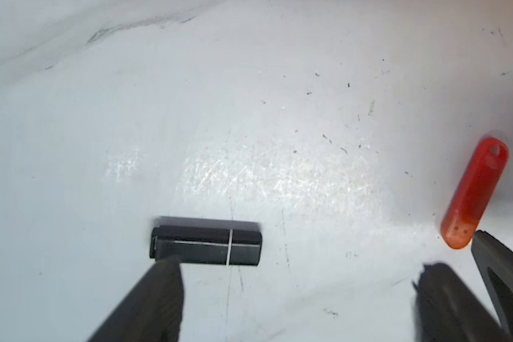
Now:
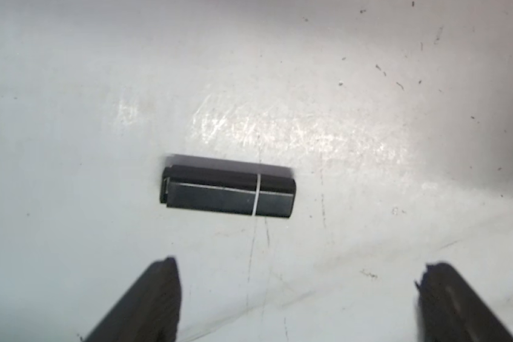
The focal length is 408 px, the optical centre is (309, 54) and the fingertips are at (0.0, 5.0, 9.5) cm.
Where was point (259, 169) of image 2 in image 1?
[231, 225]
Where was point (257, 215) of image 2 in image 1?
[230, 264]
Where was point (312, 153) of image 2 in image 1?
[275, 209]
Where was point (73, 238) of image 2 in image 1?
[76, 292]
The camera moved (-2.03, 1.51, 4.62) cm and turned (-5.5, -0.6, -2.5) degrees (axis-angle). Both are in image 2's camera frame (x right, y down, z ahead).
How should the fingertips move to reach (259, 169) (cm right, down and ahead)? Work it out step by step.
Match in image 1: (231, 225)
Lens distortion: small
Corrected for the turn = (231, 225) rotated by (5.5, 0.6, 2.5) degrees = (232, 177)
Disparity in x = 232 - 259 = -27 px
Pixels from centre = 232 - 309 = -77 px
Depth = (focal length * move right - pixels from centre * move ahead) / disparity = (408 * (-2.03) - (-77) * 4.62) / (-27) = (-828.24 - (-355.74)) / (-27) = -472.5 / (-27) = 17.5 cm
Right of the camera: about -2.2 cm
Down from the camera: about 4.6 cm
From the fingertips = (right, down, depth) - fingertips = (-2.2, 4.6, 17.5) - (0.0, 5.0, 9.5) = (-2.2, -0.4, 8.0) cm
If I closed now, would that point be between the fingertips? no
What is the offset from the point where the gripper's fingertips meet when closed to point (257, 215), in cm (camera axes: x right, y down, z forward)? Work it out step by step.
Match in image 1: (230, 264)
Lens distortion: small
Corrected for the turn = (230, 264) rotated by (5.5, 0.6, 2.5) degrees = (230, 213)
Disparity in x = 230 - 257 = -27 px
Pixels from centre = 230 - 309 = -79 px
Depth = (focal length * move right - pixels from centre * move ahead) / disparity = (408 * (-2.03) - (-79) * 4.62) / (-27) = (-828.24 - (-364.98)) / (-27) = -463.26 / (-27) = 17.2 cm
Right of the camera: about -2.2 cm
Down from the camera: about 6.3 cm
From the fingertips = (right, down, depth) - fingertips = (-2.2, 6.3, 17.2) - (0.0, 5.0, 9.5) = (-2.2, 1.3, 7.7) cm
If I closed now, would that point be between the fingertips? no
